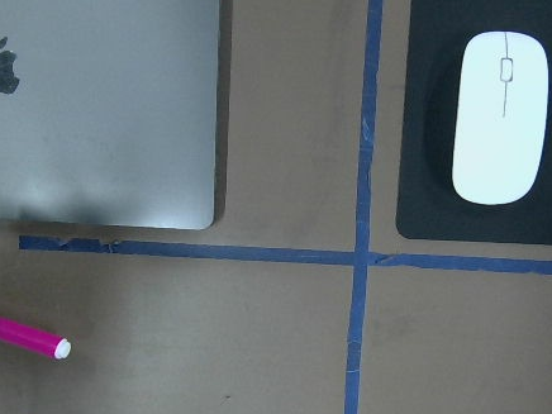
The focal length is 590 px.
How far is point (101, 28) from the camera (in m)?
0.400
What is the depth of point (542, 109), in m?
0.385
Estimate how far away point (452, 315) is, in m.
0.429
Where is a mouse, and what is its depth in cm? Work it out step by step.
Pixel: (505, 67)
Endpoints: (493, 204), (510, 32)
Apparent span = sqrt((510 - 493)^2 + (204 - 32)^2) = 173 px
True span: about 11.2 cm
Depth = focal length * true span / apparent span = 590 * 11.2 / 173 = 38.2 cm
